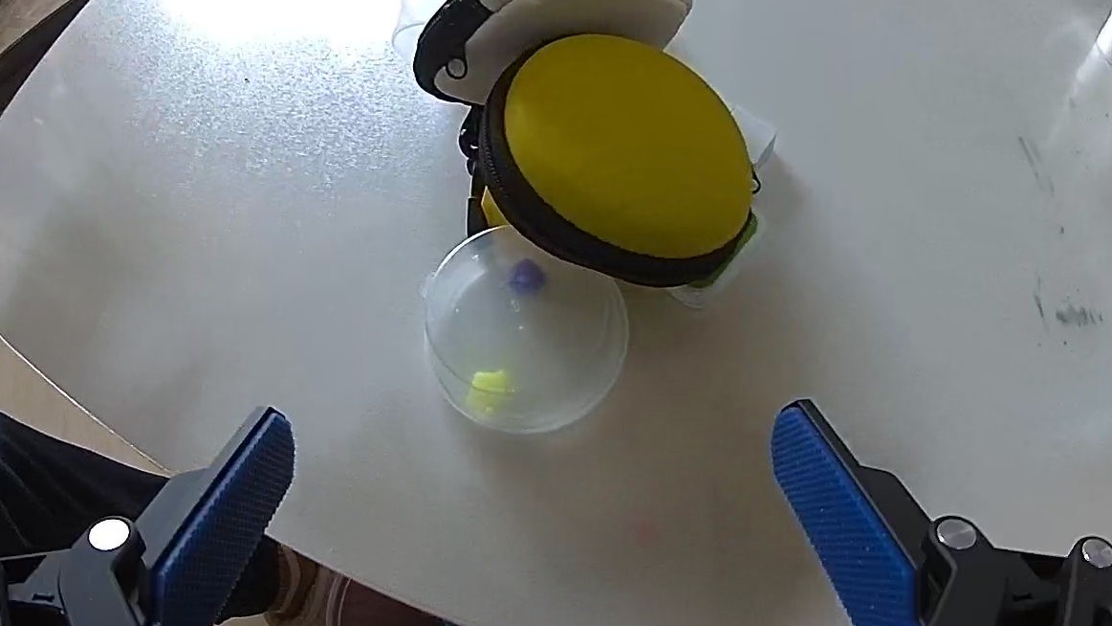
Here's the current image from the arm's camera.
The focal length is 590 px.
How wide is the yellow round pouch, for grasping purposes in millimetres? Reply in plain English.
The yellow round pouch: about 74 mm.
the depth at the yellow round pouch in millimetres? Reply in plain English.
139 mm or so.
